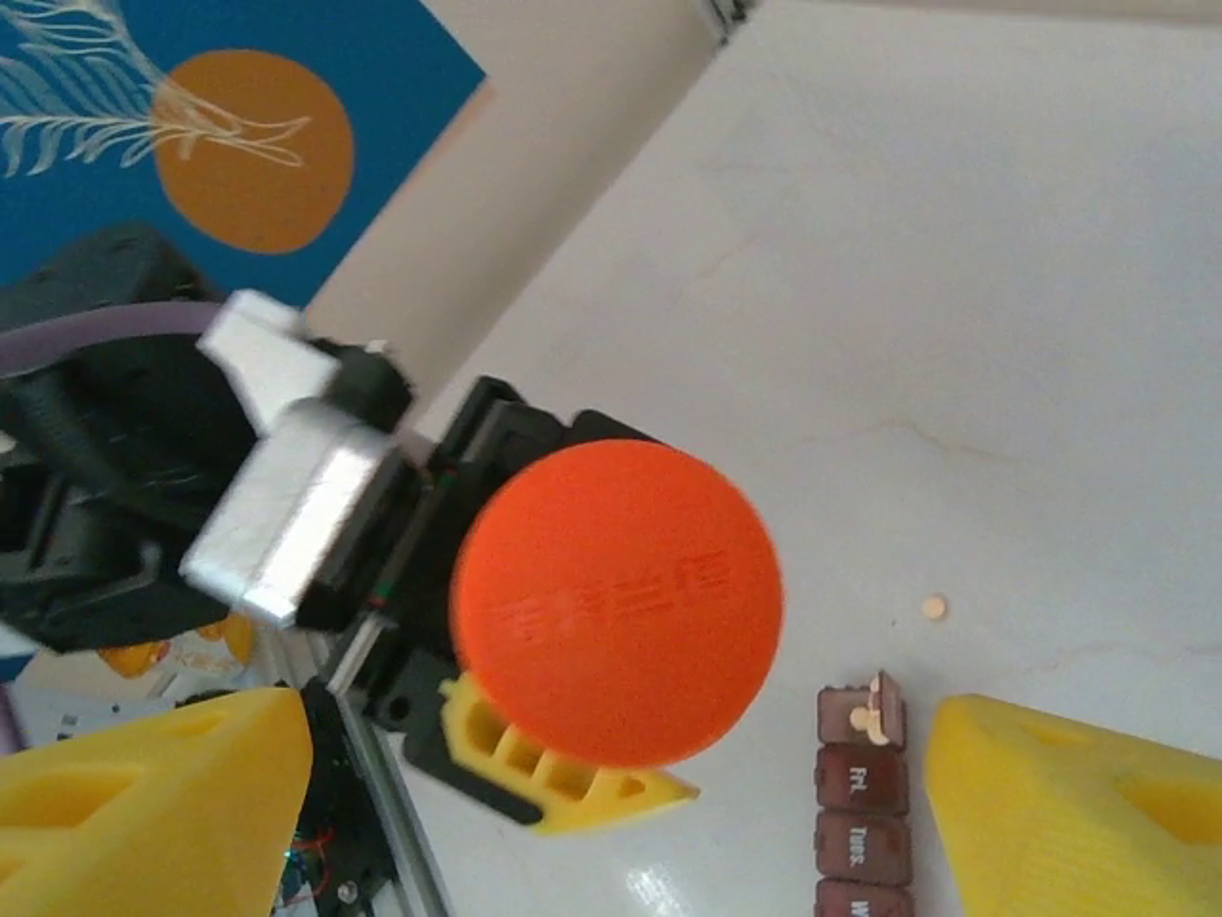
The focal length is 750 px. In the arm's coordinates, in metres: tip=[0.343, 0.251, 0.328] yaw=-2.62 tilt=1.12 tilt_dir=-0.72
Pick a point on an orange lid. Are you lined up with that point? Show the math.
Orange lid: at (617, 593)
Going straight down, the gripper lands at: (678, 747)
Error right in the image ≈ -0.005 m
Error up in the image ≈ 0.021 m
Image right, in the arm's axes = (cos(yaw), sin(yaw)) = (cos(-2.62), sin(-2.62)) = (-0.867, -0.498)
Image up, in the arm's axes = (-sin(yaw), cos(yaw)) = (0.498, -0.867)
Move = error right × image right + error up × image up = -0.005 × (-0.867, -0.498) + 0.021 × (0.498, -0.867) = (0.015, -0.016) m
New position = tip + move = (0.343, 0.251) + (0.015, -0.016) = (0.358, 0.235) m
Distance to move = √(0.015² + (-0.016)²) = 0.022 m
Lined up (within 0.02 m)? 0.022 ≥ 0.02, so no
